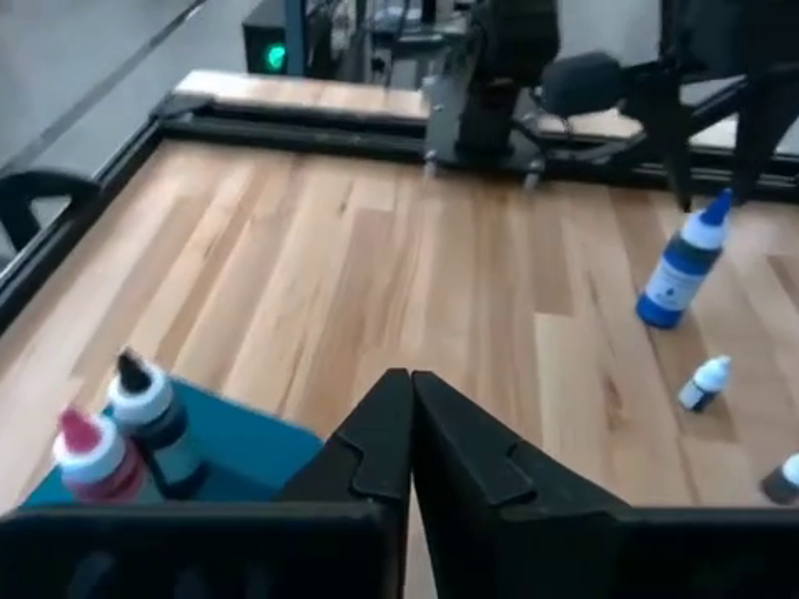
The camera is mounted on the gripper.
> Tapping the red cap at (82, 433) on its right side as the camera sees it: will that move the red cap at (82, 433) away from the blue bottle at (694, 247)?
yes
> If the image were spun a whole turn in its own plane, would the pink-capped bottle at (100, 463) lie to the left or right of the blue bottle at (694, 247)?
left
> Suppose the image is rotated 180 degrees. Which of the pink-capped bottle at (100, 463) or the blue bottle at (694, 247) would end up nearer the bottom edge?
the blue bottle
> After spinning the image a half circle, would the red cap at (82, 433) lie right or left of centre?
right
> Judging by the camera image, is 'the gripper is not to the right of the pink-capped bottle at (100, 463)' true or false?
false
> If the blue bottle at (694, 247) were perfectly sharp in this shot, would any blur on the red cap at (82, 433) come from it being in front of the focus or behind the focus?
in front of the focus
